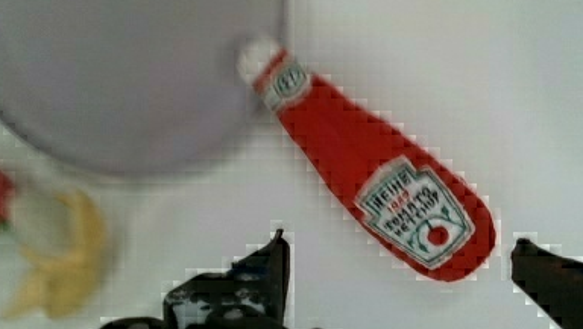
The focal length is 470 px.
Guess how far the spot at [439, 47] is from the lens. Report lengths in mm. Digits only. 349
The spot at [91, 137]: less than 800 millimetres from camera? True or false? True
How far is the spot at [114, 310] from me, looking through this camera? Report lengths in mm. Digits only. 343
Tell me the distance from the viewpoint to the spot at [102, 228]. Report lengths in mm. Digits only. 339
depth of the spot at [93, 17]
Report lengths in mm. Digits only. 333
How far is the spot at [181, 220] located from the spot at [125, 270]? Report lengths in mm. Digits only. 53
